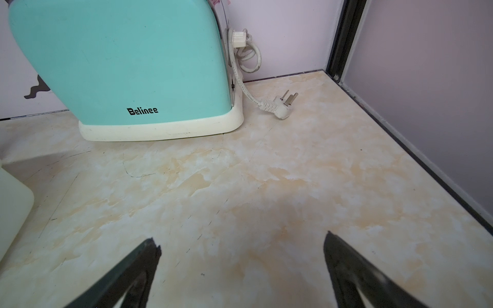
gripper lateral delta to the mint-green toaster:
left 0.138 m
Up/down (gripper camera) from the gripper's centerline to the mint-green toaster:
up
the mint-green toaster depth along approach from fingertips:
0.171 m
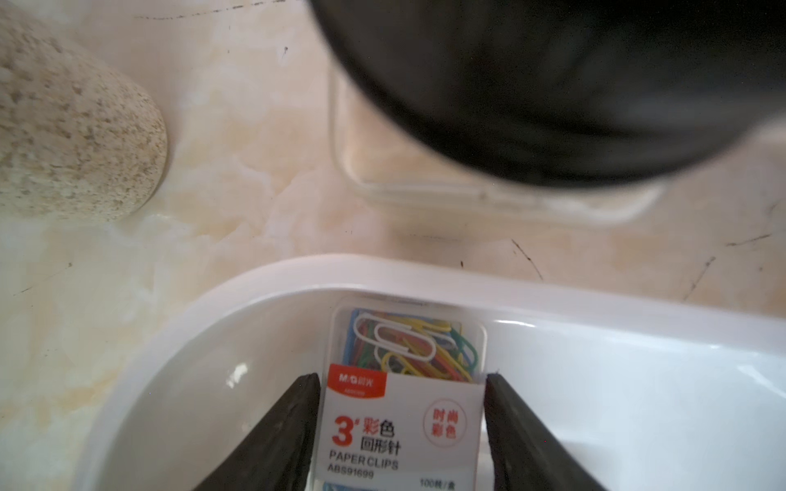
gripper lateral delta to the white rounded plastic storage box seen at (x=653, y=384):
right 0.093 m
